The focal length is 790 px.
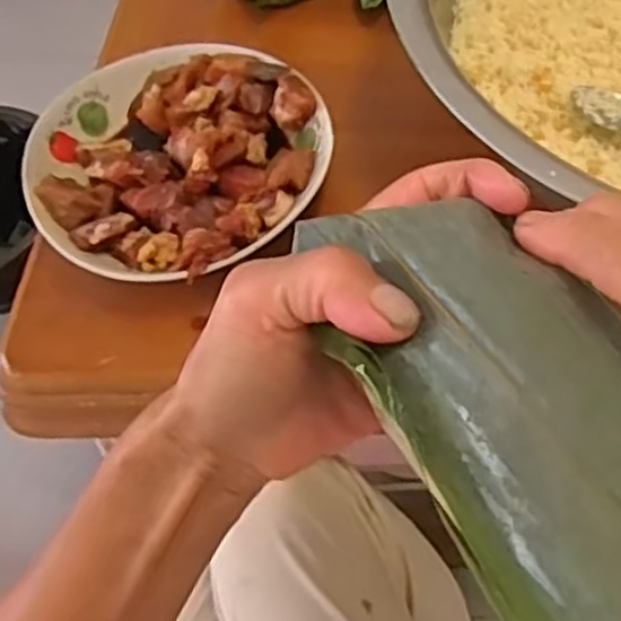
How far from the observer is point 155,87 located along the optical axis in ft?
1.702

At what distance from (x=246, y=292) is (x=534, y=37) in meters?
0.364

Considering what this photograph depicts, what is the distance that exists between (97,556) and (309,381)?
3.40 inches

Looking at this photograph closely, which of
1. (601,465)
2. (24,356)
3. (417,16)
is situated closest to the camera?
(601,465)

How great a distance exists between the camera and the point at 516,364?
199 millimetres

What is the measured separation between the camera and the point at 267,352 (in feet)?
0.774

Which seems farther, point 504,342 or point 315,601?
point 315,601

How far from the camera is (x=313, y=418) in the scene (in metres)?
0.269

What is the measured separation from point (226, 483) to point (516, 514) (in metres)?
0.115

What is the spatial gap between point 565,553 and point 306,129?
0.366m

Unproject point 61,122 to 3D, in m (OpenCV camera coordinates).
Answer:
(-0.153, -0.119, 0.504)

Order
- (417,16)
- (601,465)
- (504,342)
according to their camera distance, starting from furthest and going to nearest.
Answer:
(417,16) > (504,342) > (601,465)

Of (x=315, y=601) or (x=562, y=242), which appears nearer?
(x=562, y=242)

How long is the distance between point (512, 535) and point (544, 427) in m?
0.026

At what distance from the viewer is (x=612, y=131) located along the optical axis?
0.443 metres

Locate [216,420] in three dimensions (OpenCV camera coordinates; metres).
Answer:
(-0.027, 0.032, 0.254)

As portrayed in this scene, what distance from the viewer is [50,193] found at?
46.9 centimetres

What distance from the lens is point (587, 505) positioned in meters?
0.177

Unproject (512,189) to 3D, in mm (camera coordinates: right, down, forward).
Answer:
(62, -37, 233)

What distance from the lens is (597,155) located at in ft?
1.422

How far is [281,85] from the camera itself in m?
0.487

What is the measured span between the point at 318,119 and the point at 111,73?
14.4cm

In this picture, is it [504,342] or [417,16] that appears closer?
[504,342]
